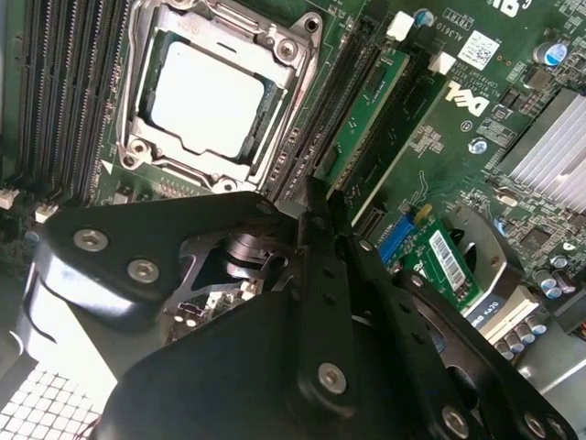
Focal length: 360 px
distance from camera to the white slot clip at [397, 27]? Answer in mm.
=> 131 mm
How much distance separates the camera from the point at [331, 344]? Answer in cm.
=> 7.2 cm
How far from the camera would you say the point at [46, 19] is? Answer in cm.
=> 15.1 cm
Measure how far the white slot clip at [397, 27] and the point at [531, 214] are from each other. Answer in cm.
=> 12.3 cm
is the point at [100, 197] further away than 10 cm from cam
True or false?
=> true
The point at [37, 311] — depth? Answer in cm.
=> 7.5 cm
